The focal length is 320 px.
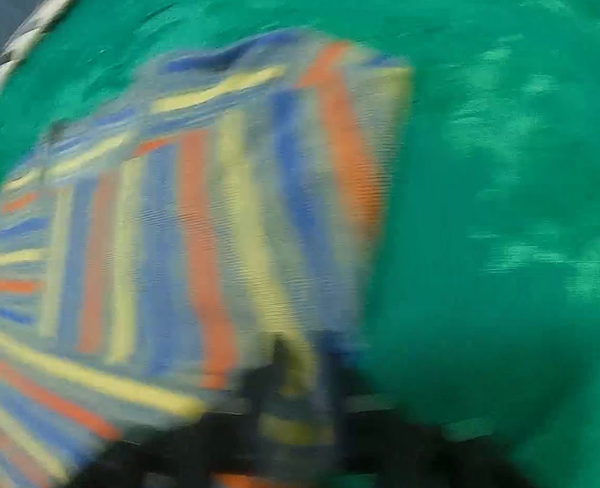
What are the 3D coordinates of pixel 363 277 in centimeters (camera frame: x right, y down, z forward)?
(2.1, 1.1, 10.4)

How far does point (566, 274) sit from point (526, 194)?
0.031m

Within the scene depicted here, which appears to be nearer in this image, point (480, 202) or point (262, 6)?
point (480, 202)

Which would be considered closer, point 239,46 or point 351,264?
point 351,264

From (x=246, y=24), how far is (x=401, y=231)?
164 mm

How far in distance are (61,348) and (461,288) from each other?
20.5 cm

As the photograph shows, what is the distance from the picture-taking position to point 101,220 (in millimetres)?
158

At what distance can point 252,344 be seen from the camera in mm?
110

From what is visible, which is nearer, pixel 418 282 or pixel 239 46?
pixel 418 282

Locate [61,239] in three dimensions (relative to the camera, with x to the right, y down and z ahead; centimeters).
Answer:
(-15.7, -0.5, 17.2)

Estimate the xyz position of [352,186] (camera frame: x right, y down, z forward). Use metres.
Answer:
(0.019, -0.021, 0.113)

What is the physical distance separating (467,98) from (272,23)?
0.122 meters

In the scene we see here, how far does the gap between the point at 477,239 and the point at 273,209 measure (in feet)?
0.240

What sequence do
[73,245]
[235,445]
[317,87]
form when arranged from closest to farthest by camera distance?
[235,445], [317,87], [73,245]

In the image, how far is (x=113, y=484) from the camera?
0.150ft

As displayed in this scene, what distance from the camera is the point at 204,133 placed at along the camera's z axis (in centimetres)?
14.5

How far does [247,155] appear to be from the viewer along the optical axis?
13.2 centimetres

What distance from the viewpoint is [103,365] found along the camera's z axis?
131 mm

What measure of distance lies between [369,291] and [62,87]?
38.6cm

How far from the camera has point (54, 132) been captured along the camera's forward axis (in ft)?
0.739

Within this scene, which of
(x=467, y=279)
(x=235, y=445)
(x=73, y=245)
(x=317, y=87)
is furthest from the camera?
(x=73, y=245)

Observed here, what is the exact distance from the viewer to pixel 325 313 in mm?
104

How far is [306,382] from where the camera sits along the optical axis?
0.100m
